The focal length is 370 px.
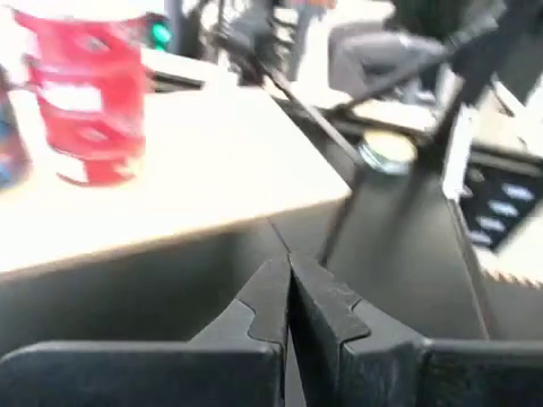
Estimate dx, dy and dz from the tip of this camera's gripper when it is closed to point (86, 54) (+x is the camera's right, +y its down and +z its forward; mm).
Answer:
(-119, -111, 110)

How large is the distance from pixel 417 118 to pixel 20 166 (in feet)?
2.337

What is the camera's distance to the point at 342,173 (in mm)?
599

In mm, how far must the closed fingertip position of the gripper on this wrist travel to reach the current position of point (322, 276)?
25

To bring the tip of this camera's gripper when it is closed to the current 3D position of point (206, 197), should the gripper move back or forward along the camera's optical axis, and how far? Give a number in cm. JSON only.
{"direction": "forward", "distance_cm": 19.0}

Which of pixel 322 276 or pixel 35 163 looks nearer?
pixel 322 276

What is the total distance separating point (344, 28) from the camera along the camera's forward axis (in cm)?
218.9

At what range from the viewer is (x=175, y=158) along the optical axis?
327 mm

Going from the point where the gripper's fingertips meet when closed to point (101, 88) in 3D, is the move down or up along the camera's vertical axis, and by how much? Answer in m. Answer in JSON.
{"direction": "up", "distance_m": 0.095}

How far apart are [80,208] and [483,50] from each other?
0.592 meters

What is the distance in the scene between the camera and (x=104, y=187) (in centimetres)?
28.2

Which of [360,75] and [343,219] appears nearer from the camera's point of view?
[343,219]

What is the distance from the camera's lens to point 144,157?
0.999 feet

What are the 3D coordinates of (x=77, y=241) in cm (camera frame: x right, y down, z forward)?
(-13.0, 2.5, 24.0)

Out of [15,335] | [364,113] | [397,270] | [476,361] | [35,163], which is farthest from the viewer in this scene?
[364,113]

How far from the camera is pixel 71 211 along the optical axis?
25.7 centimetres

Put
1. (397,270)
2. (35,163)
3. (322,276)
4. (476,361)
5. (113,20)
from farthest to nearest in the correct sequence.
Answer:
(397,270) → (35,163) → (113,20) → (322,276) → (476,361)

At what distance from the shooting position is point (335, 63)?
2122 millimetres

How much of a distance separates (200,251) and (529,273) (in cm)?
180.0

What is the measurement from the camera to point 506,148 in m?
0.728

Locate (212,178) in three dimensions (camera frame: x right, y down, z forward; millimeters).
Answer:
(-52, -22, 318)

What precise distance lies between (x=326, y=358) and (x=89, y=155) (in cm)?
24.9

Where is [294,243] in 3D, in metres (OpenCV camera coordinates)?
(0.029, 0.052, 0.475)

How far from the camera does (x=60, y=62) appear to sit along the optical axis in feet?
0.715

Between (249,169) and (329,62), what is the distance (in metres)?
2.069

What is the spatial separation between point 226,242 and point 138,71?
0.250 meters

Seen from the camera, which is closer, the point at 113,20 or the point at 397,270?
the point at 113,20
